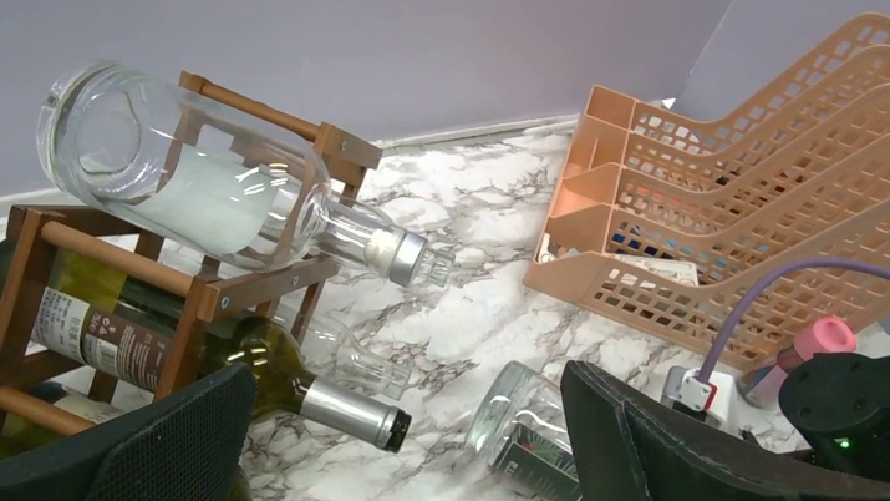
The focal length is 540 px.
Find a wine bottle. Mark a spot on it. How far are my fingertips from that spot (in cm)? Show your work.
Where the fingertips would meet: at (406, 374), depth ~ 14.9 cm
Wine bottle: at (228, 202), depth ~ 32.8 cm
Forward = object depth - fingertip depth = 32.8 - 14.9 = 17.9 cm
Right of the fingertips ~ -11.8 cm
Down from the fingertips ~ -8.1 cm
Total distance = sqrt(forward**2 + right**2 + down**2) = sqrt(17.9**2 + (-11.8)**2 + (-8.1)**2) = 22.9 cm
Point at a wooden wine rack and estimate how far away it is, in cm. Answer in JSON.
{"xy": [49, 227], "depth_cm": 30.4}
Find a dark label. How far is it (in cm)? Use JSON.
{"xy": [535, 461], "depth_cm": 42.6}
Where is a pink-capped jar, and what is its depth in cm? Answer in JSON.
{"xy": [825, 337], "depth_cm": 50.6}
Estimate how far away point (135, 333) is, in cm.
32.5
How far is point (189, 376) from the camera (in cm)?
31.0
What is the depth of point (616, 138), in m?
0.71
